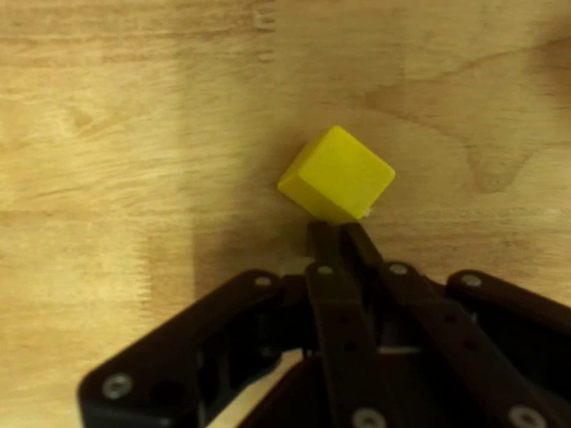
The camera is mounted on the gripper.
Input: What's the distance to the small yellow block at (341,169) from the camera position? Use a full sentence.
Output: From where the picture was taken, the small yellow block at (341,169) is about 14.6 centimeters away.
Input: How far is the spot at pixel (255,60) from where the picture was taken? Use a full sentence.
Output: In camera coordinates, the spot at pixel (255,60) has a depth of 15.6 centimeters.
Input: Given the spot at pixel (491,236) and the spot at pixel (5,84), return the one closer to the camera. Use a full sentence.
Output: The spot at pixel (491,236) and the spot at pixel (5,84) differ in depth, and the closer of them is the spot at pixel (5,84).
Input: What is the distance between the camera and the spot at pixel (227,164)? Use a full sentence.
Output: The estimated depth of the spot at pixel (227,164) from the camera is 16.5 centimeters.
Input: If I drew a straight line from the small yellow block at (341,169) to the spot at pixel (410,198), how long would it be? Use a full sentence.
Output: In the real scene, the small yellow block at (341,169) and the spot at pixel (410,198) are separated by 4.1 centimeters, point to point.
Input: camera to the spot at pixel (69,268) distance pls
Use a full sentence.
Output: Looking through the camera, the spot at pixel (69,268) is about 17.3 centimeters away.
Input: Could you estimate how far the spot at pixel (410,198) is from the camera? Use a full sentence.
Output: The range from the camera to the spot at pixel (410,198) is 17.3 centimeters.
